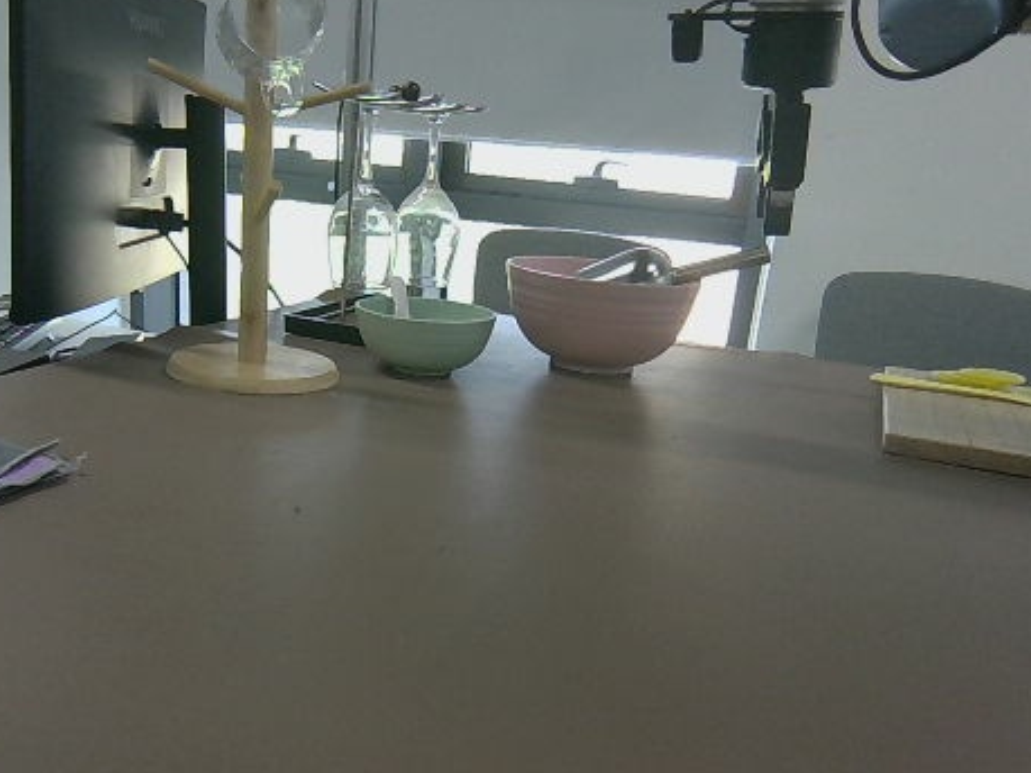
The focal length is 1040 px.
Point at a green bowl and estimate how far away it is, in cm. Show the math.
Pixel: (443, 335)
Opposite edges: (360, 332), (486, 342)
Apparent span = √((486 - 360)² + (342 - 332)²) = 126 px
True span ≈ 11.7 cm
Distance = focal length × true span / apparent span = 1040 × 11.7 / 126 = 96.6 cm
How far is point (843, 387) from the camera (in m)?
1.08
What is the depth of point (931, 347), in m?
2.08
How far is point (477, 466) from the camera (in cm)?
71.9
